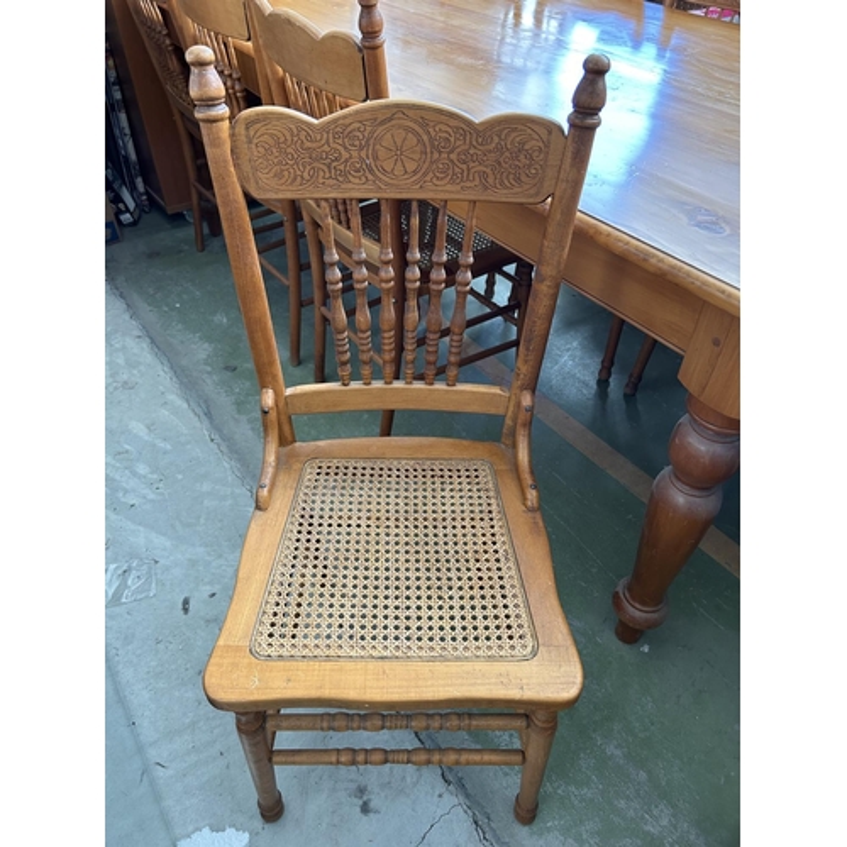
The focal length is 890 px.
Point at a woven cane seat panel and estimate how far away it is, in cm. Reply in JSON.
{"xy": [393, 564], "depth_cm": 117.4}
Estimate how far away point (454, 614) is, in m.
1.120
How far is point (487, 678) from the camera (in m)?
1.056
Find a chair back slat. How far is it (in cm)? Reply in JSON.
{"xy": [412, 295], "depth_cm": 122.4}
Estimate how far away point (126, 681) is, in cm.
149.7
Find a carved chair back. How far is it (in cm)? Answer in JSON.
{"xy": [387, 178], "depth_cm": 112.1}
